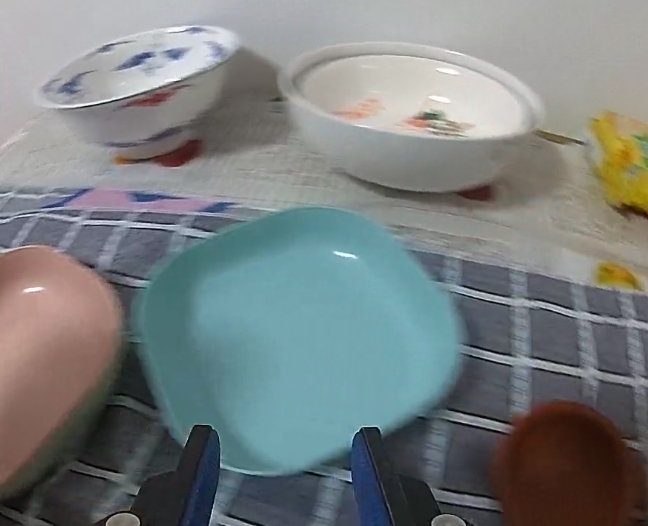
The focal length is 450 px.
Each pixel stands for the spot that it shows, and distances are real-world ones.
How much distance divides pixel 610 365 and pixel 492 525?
0.12 m

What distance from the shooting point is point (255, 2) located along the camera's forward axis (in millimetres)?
393

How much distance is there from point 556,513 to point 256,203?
26.6 centimetres

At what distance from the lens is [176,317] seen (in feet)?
0.75

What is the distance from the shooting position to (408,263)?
0.23 meters

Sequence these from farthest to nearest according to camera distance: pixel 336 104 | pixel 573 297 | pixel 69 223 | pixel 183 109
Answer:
pixel 336 104 > pixel 183 109 > pixel 69 223 > pixel 573 297

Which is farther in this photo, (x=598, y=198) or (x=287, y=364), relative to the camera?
(x=598, y=198)

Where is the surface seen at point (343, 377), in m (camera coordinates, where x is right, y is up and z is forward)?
(0.010, -0.056, 0.217)

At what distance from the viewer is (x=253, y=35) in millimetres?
417

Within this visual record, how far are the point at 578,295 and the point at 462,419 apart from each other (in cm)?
11.8

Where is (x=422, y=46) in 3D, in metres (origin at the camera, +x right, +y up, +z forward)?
(0.096, 0.208, 0.392)

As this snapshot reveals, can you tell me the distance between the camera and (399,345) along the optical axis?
8.72 inches

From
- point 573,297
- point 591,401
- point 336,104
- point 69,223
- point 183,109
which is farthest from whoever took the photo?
point 336,104

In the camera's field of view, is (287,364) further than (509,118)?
No

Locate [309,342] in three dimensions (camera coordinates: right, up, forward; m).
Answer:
(-0.007, -0.041, 0.230)

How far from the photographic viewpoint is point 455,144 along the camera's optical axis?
257mm

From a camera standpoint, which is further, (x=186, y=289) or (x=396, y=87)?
(x=396, y=87)

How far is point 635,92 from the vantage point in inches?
14.44

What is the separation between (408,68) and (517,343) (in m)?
0.28

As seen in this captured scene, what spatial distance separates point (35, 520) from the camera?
151 mm

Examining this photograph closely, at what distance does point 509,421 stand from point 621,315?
0.375 ft

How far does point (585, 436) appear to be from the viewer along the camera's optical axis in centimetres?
17.2

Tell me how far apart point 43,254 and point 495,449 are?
27.2 cm
